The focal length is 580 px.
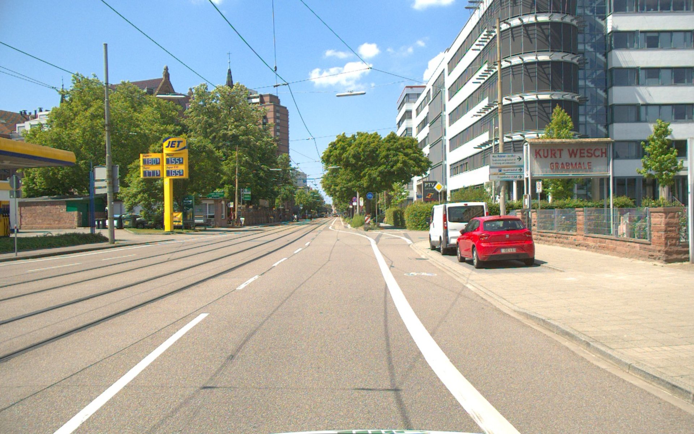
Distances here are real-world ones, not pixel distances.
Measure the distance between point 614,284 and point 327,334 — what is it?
674 centimetres

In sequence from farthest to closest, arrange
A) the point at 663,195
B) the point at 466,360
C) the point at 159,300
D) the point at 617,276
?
the point at 663,195 > the point at 617,276 > the point at 159,300 > the point at 466,360

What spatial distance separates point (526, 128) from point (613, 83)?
9886 millimetres

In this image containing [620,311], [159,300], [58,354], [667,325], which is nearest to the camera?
[58,354]

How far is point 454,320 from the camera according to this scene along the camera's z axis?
28.1ft

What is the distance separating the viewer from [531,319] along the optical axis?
352 inches

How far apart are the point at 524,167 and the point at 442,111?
1952 inches

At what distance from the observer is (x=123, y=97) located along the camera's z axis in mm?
77458

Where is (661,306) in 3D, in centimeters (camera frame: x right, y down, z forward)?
(466, 134, 882)

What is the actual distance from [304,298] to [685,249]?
9.76 meters

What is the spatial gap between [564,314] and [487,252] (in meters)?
7.91

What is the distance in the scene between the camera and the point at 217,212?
72.0m

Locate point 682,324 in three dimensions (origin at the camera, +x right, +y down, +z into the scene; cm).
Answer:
(419, 134, 741)

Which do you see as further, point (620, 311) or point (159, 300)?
point (159, 300)

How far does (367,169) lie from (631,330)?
154 feet

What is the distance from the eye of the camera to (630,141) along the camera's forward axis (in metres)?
52.0

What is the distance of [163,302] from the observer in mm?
10585

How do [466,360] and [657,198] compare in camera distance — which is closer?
[466,360]

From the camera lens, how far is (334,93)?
33.8 meters

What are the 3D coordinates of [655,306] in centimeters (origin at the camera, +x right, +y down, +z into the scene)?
(461, 134, 887)

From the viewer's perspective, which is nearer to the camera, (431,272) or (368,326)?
(368,326)

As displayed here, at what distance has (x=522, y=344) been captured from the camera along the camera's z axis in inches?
277

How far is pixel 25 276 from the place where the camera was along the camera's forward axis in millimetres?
16119
